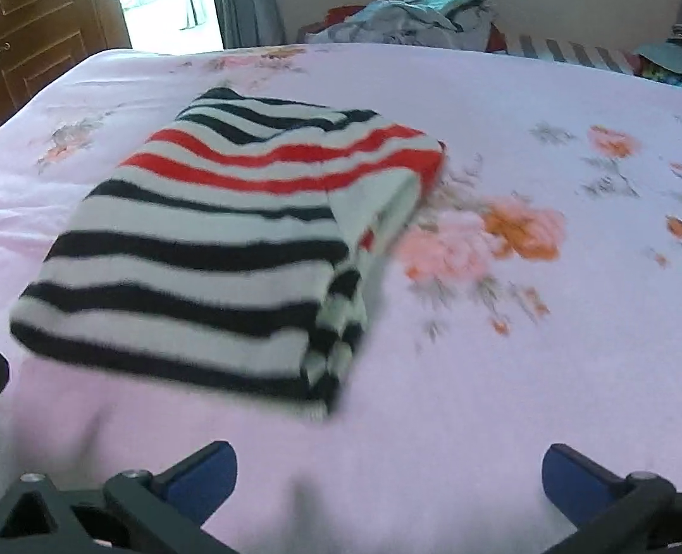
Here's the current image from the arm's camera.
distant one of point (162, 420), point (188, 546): point (162, 420)
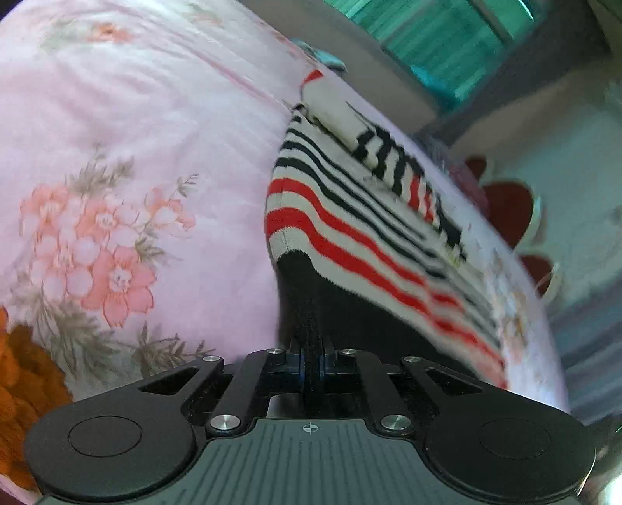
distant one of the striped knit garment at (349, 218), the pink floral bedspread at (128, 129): striped knit garment
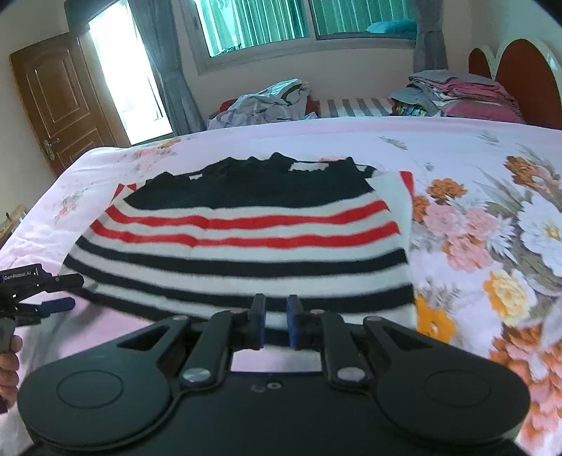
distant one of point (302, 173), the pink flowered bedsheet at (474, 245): point (302, 173)
